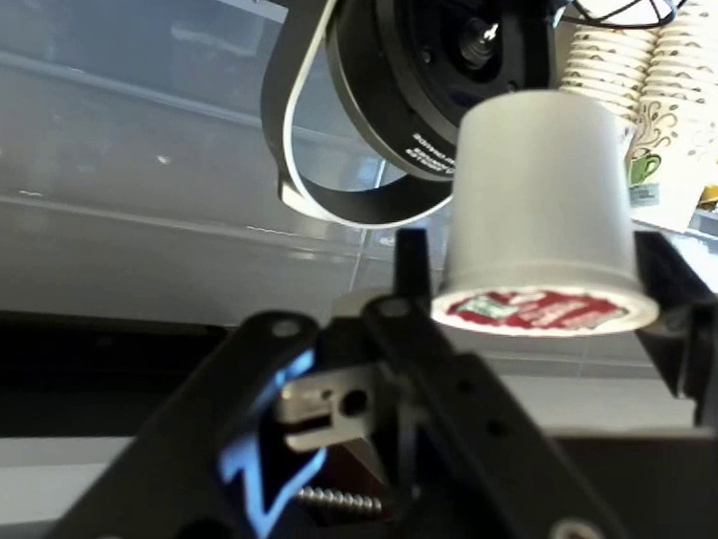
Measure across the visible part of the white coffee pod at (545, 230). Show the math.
Real span: about 5.6 cm
Edges: (545, 90), (545, 336)
Apparent span = 336 - 90 = 246 px
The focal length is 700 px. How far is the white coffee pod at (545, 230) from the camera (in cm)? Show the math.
Depth = focal length * real span / apparent span = 700 * 5.6 / 246 = 15.9 cm
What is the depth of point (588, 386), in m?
0.975
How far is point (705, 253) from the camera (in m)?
1.150
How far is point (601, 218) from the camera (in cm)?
14.4
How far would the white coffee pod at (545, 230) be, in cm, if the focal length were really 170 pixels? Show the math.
Depth = focal length * real span / apparent span = 170 * 5.6 / 246 = 3.9 cm
